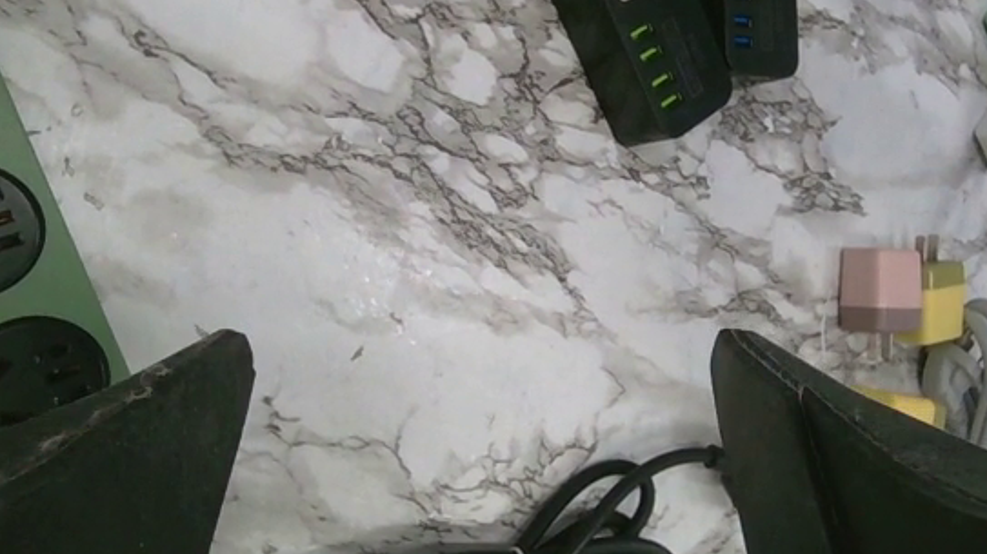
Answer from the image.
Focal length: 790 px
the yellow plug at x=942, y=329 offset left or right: Right 0.247 m.
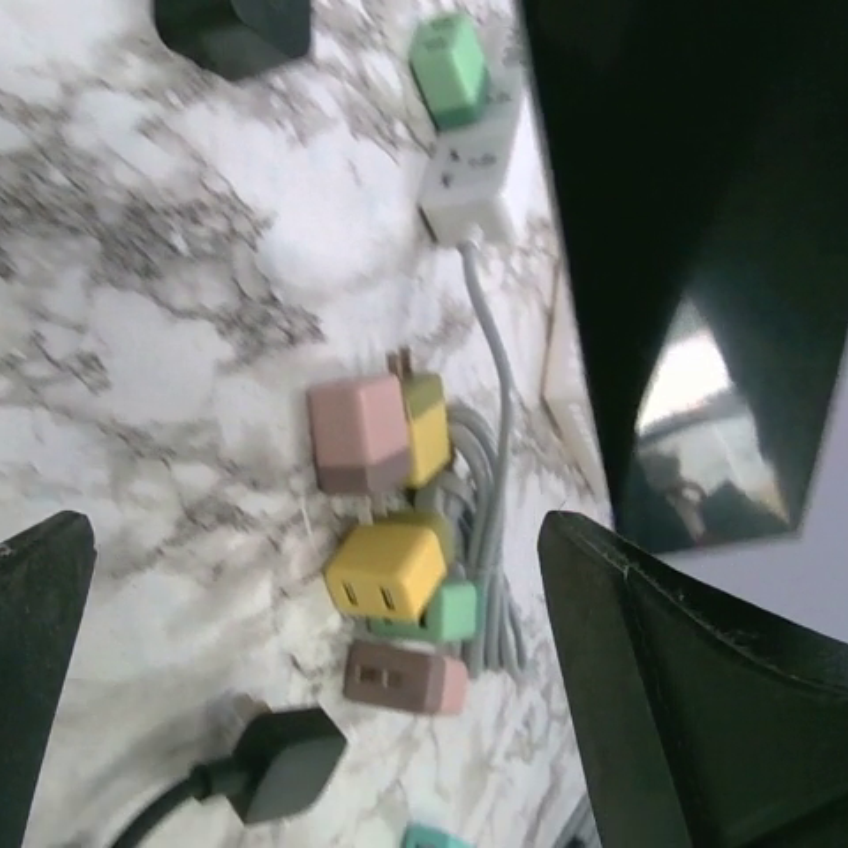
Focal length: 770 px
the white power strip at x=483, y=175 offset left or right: Right 0.075 m.
